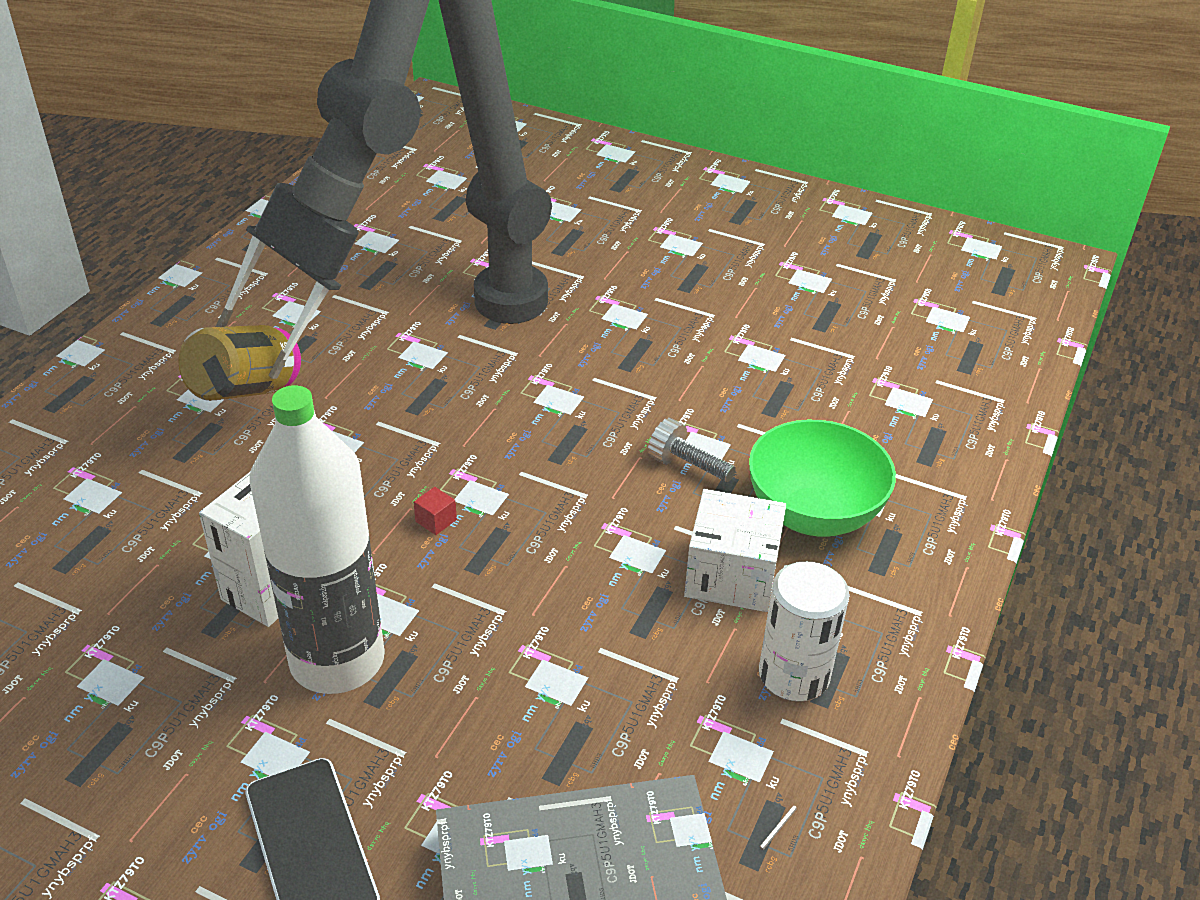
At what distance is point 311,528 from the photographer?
1039 mm

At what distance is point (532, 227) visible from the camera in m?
1.529

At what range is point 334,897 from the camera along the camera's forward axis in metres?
1.024

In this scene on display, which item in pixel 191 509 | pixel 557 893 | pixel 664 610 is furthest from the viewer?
pixel 191 509

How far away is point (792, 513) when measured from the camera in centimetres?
128.6

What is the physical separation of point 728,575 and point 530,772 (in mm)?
269

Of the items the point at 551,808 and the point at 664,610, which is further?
the point at 664,610

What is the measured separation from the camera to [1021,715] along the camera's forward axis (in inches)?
85.65

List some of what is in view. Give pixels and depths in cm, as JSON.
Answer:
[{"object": "bottle", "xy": [317, 548], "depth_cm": 105.6}]

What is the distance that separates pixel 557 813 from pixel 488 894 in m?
0.088

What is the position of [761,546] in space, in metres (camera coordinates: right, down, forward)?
(0.152, 0.091, 1.230)

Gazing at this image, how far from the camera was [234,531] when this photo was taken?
1.163 meters

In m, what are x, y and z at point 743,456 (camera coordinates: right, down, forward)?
(0.157, 0.007, 1.431)

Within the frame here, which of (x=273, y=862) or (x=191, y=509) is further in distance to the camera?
(x=191, y=509)

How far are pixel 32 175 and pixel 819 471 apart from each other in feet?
6.704

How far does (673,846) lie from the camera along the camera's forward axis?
1.037 meters

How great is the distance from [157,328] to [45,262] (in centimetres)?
146.0

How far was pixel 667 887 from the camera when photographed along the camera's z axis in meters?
1.011
